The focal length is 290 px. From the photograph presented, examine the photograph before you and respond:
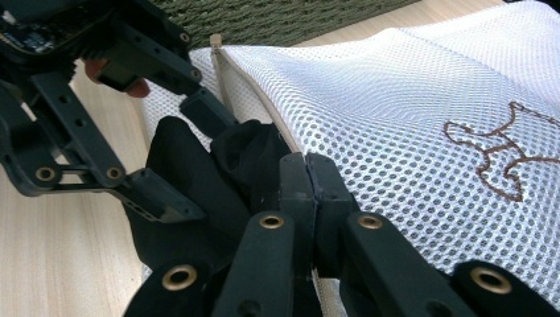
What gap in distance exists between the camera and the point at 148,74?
0.155 meters

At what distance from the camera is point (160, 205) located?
138mm

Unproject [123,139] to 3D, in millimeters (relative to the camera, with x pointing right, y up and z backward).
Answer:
(-139, 18, -256)

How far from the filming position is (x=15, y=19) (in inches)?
3.64

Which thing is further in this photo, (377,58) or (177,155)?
(377,58)

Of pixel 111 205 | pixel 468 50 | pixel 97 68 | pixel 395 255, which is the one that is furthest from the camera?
pixel 468 50

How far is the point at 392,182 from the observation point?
0.452 ft

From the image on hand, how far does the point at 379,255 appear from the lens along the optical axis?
6.0cm

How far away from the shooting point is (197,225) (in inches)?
6.05

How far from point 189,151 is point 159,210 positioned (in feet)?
0.144

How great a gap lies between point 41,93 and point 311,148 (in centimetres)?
10.8

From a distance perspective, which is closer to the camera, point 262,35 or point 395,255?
point 395,255

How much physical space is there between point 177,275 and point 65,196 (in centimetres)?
22.7

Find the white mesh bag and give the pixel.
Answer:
(423,112)

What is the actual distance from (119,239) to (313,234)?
18.3cm

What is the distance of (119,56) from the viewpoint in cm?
14.1

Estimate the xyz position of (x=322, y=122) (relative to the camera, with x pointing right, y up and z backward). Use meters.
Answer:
(0.024, 0.020, -0.153)

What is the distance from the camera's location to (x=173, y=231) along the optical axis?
15.8cm
